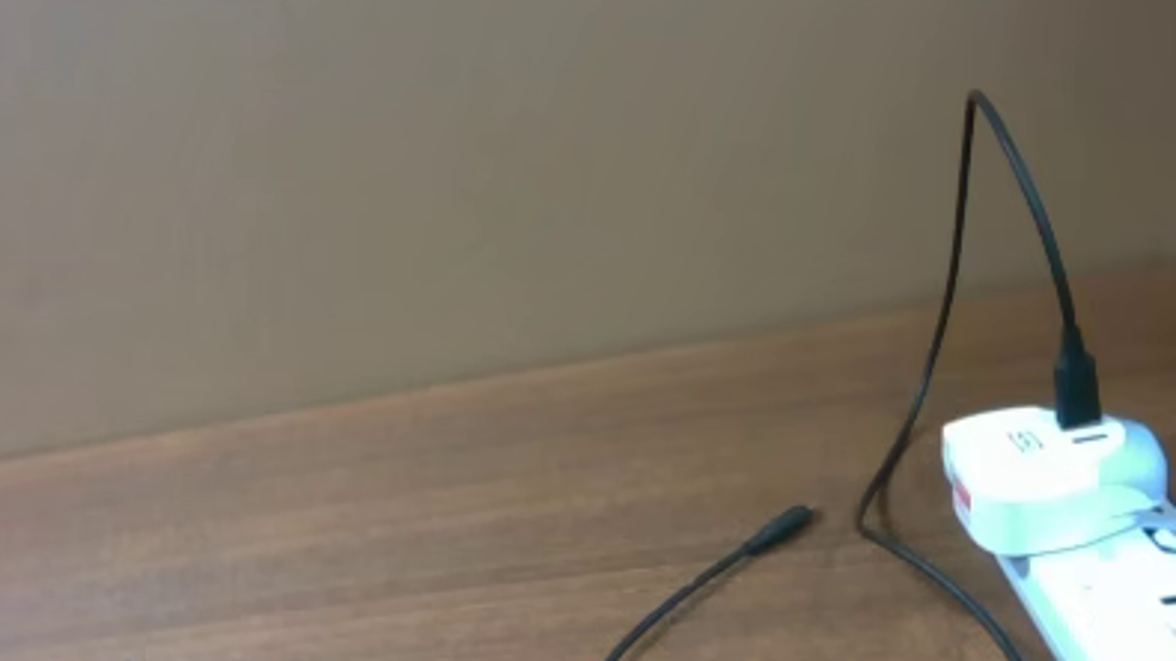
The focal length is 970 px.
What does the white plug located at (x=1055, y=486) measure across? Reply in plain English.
About 48 millimetres across.
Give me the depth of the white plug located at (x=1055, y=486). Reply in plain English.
Looks like 329 millimetres.
